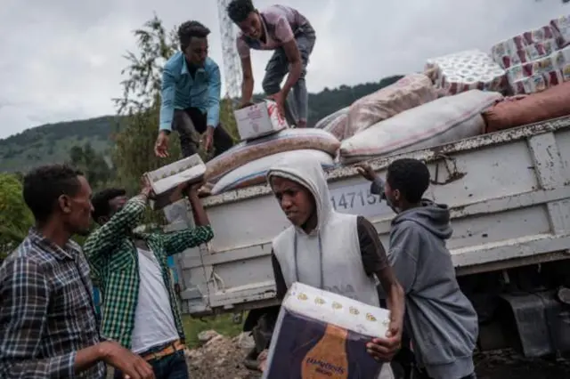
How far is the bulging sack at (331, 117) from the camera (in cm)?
390.0
